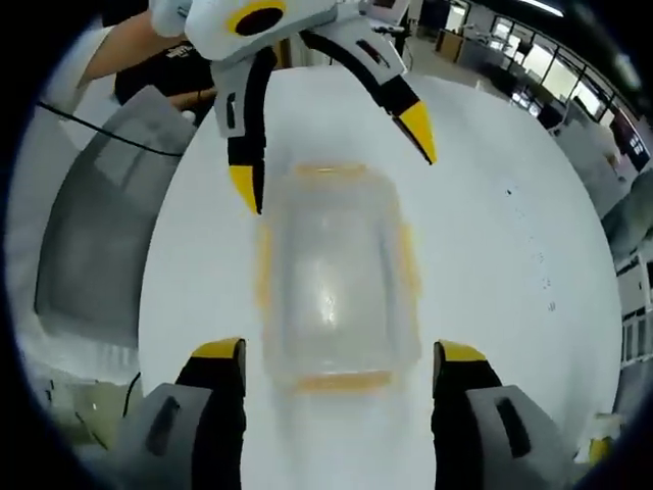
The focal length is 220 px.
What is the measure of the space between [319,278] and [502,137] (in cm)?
54.1

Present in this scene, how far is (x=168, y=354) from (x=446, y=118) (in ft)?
2.038

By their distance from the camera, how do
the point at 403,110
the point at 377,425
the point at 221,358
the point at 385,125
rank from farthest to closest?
the point at 385,125 > the point at 377,425 > the point at 403,110 > the point at 221,358

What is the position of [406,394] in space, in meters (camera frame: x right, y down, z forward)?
(0.071, 0.145, 0.171)

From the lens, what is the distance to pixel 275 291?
21.4 centimetres

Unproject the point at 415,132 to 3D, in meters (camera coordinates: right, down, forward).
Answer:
(0.055, -0.079, 0.124)

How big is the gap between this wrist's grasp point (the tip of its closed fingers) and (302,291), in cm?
9.8

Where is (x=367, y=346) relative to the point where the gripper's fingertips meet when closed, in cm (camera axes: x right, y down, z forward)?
(2.1, 3.9, 6.5)

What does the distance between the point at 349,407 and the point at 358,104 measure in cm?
47.8

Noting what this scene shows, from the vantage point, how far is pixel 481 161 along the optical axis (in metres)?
0.305

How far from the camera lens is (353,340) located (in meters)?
0.195

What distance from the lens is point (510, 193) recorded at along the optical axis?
279 millimetres

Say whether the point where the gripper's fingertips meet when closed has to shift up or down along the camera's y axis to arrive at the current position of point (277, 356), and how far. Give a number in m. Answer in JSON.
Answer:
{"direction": "down", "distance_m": 0.050}

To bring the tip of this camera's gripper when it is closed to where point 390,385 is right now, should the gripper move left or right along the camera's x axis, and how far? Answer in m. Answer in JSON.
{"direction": "right", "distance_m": 0.043}

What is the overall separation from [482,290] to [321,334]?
193 mm

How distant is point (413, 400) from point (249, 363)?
170 millimetres

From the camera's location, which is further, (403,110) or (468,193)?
(468,193)

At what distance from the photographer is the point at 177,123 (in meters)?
0.295

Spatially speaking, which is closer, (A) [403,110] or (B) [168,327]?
(A) [403,110]

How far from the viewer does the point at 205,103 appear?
0.540 meters

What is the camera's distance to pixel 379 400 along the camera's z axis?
17.0cm

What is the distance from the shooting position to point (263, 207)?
25.5 cm

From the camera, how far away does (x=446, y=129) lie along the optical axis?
33.8cm

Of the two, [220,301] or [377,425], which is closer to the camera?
[377,425]

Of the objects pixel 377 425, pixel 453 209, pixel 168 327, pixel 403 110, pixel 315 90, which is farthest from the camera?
pixel 315 90

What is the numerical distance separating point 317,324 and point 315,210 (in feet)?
0.424

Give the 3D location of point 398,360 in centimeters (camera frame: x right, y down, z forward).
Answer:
(6.2, 11.0, 18.6)
